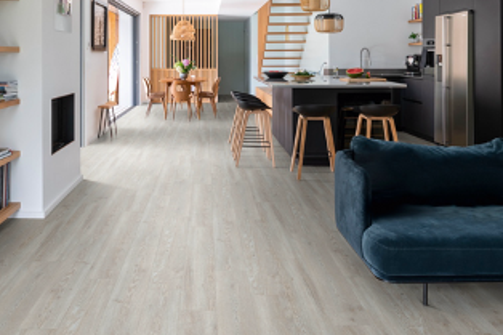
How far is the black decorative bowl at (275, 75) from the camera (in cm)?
703.9
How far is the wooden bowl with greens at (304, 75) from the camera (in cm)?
649.4
